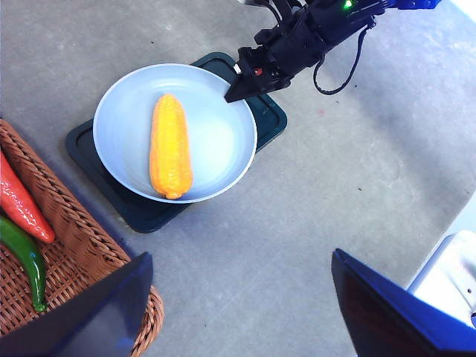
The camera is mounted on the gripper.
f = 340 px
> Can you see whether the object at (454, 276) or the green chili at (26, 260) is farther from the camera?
object at (454, 276)
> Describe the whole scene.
A grey surface holds a black tray with a pale plate and an orange-yellow item on it. A brown woven basket at the left contains red and green pepper-like items. A black robot gripper is near the top, dark gripper fingers show at the bottom, and part of a white object is at the right.
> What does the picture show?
A plate holding a long orange-yellow item sits on a black tray on a grey surface, beside a brown basket with a red and a green pepper-like item.
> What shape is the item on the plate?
It is long and rounded, a little wider at one end.
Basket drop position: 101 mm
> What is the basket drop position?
101 mm
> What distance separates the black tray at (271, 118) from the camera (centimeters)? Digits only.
50.5
